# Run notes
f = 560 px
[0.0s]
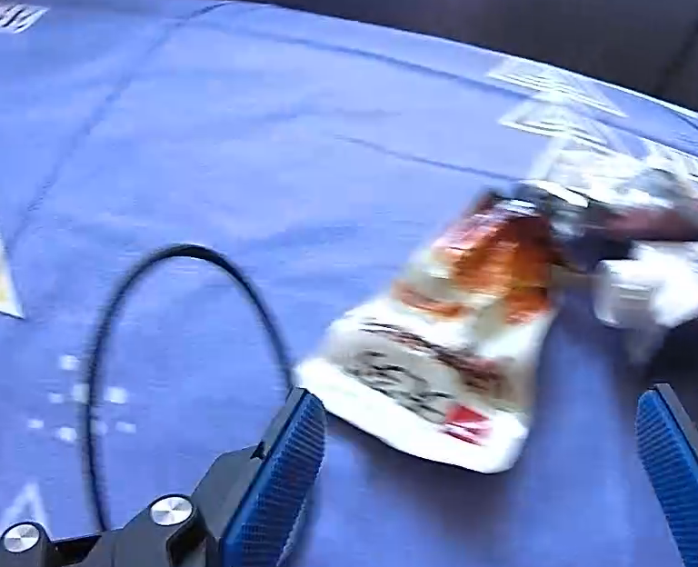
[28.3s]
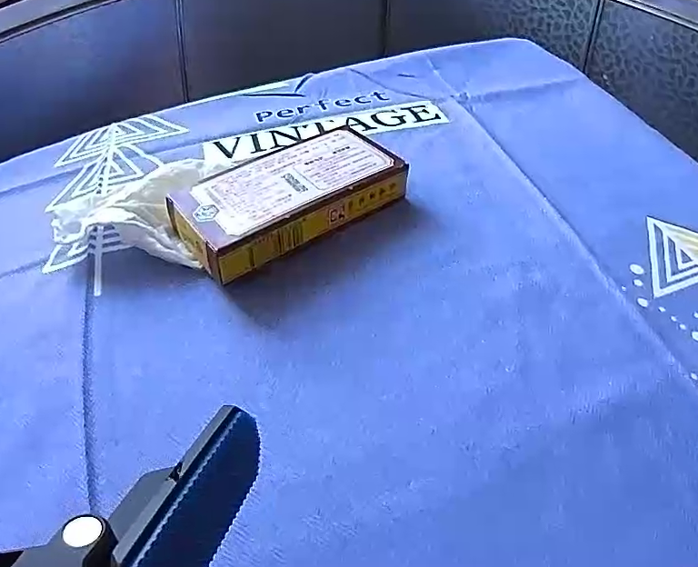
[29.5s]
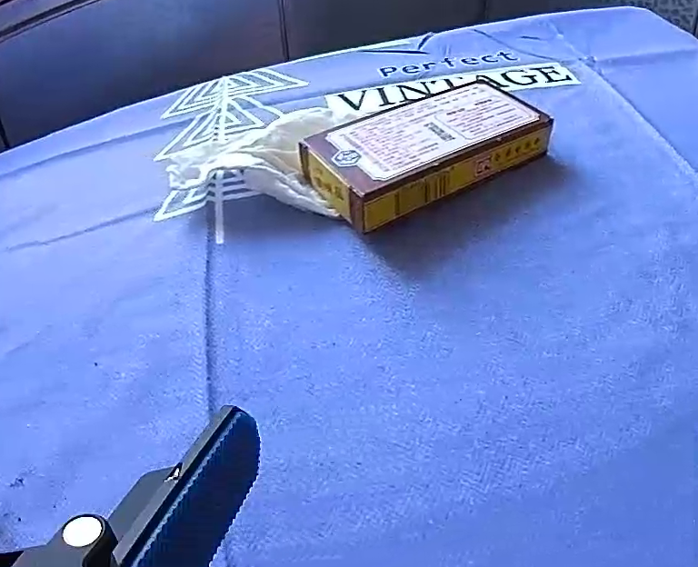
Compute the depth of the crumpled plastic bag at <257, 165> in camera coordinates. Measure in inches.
10.4 inches

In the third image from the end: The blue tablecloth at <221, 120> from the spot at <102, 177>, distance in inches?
2.8 inches

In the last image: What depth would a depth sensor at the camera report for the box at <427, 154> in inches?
9.9 inches

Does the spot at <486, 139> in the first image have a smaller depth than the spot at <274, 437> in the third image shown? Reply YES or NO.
NO

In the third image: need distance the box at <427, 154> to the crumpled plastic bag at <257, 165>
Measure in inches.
3.2 inches

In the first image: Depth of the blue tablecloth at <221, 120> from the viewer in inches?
10.9 inches

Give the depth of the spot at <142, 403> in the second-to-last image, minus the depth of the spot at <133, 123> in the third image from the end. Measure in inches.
-1.6 inches

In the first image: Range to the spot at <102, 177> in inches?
9.4 inches

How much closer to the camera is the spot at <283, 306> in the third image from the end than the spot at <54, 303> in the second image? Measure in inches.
2.0 inches

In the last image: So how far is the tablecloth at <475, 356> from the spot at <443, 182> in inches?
3.5 inches

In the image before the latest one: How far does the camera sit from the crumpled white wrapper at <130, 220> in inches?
10.8 inches

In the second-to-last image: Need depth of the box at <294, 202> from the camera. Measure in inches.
10.7 inches

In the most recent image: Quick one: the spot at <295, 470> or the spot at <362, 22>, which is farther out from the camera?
the spot at <362, 22>

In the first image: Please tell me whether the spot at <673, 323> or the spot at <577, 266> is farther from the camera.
the spot at <577, 266>

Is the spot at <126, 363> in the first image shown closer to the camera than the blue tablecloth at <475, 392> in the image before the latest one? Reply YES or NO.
YES

